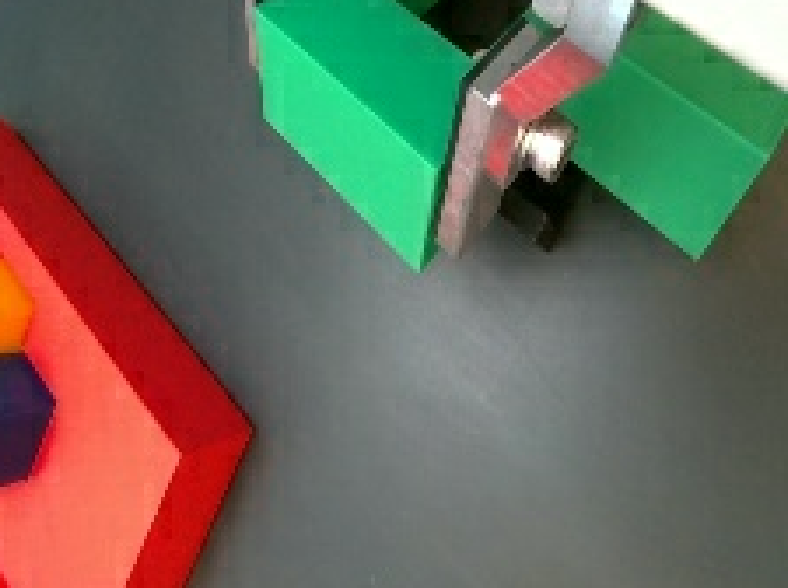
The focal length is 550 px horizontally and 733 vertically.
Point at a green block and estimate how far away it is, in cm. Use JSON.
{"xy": [355, 78], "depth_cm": 14.5}
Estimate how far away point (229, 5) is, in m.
0.28
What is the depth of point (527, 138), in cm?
11.7
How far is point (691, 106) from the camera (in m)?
0.14
